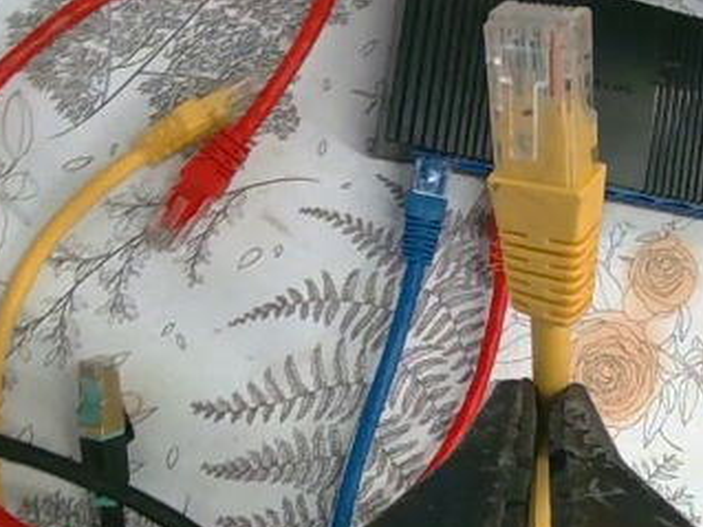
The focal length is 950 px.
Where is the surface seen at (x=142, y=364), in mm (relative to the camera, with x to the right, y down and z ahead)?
(-63, 32, 317)

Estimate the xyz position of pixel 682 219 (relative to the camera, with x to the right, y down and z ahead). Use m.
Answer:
(0.122, -0.017, 0.336)

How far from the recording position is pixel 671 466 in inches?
12.92

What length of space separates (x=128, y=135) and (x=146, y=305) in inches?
2.13

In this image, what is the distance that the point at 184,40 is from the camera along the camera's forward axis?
1.070 feet

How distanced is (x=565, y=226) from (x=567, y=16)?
2.6 centimetres

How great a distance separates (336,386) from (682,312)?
12.8cm

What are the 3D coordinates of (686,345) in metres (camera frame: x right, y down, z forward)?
(0.123, 0.030, 0.333)

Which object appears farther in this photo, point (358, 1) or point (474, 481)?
point (358, 1)

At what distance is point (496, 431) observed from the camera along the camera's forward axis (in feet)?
0.39

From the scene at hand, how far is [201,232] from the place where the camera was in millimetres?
322

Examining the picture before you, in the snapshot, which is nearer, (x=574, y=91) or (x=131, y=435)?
(x=574, y=91)

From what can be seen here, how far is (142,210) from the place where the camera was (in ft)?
1.05

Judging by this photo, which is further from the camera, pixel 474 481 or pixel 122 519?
pixel 122 519

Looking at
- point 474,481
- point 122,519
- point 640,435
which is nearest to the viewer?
point 474,481

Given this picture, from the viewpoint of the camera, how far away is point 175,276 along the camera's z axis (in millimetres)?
320

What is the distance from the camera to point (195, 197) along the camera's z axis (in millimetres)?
311

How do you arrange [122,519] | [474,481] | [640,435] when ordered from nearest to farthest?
[474,481] → [122,519] → [640,435]

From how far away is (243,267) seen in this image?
32.2 cm

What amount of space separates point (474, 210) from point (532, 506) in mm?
233

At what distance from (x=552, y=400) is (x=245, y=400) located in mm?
198

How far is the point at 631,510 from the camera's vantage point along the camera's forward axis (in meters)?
0.09

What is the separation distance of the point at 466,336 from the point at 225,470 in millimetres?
89
